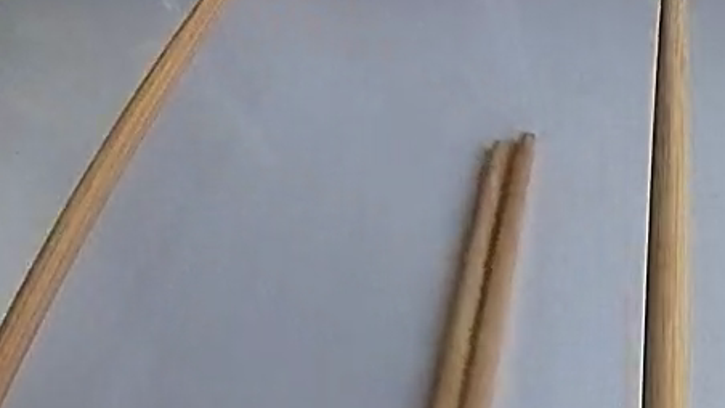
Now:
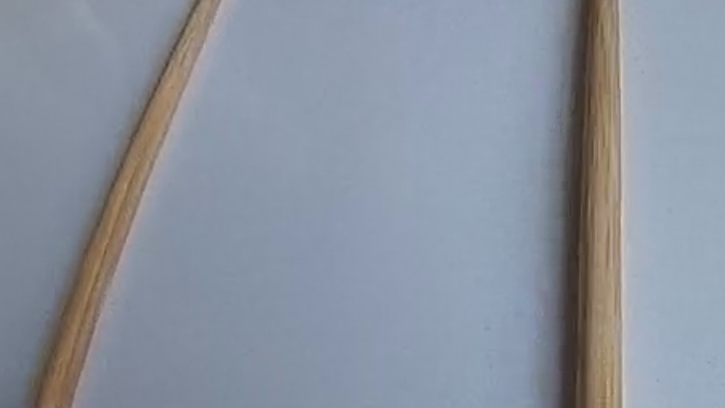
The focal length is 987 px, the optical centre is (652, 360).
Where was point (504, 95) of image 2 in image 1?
out of view
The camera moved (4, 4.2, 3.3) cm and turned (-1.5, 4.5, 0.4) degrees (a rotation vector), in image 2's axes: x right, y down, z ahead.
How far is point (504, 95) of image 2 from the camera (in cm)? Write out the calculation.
Same point in image 1: out of view, so can't triangulate
Depth by eye ~ 17.8 cm
